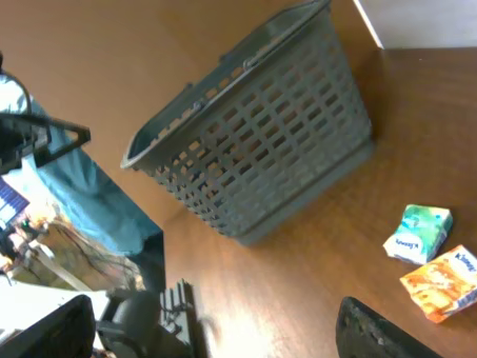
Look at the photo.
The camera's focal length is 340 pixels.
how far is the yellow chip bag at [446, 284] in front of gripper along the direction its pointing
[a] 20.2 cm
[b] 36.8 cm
[a]
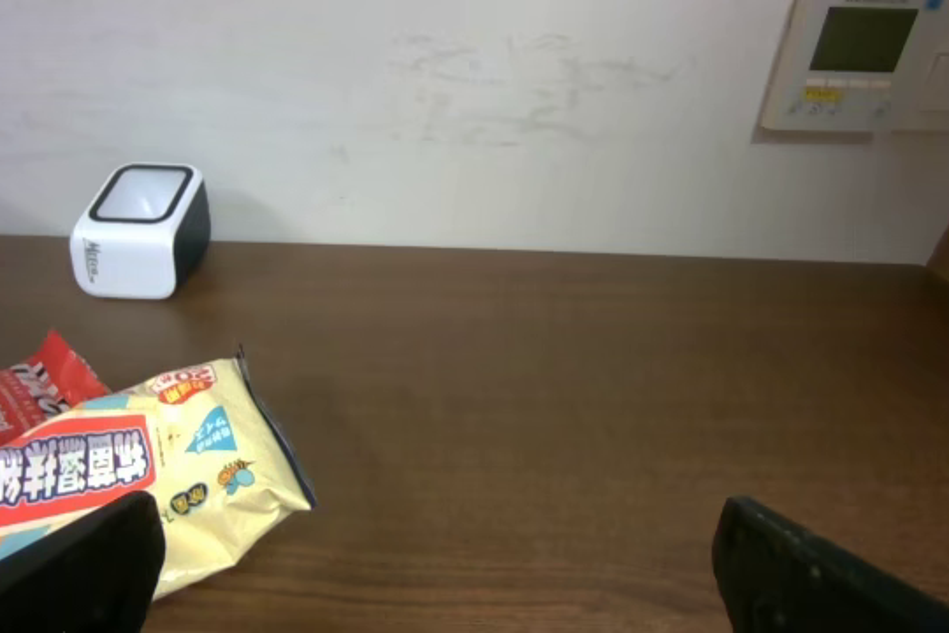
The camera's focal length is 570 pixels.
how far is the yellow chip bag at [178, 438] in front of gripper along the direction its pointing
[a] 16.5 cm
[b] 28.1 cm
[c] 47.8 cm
[a]
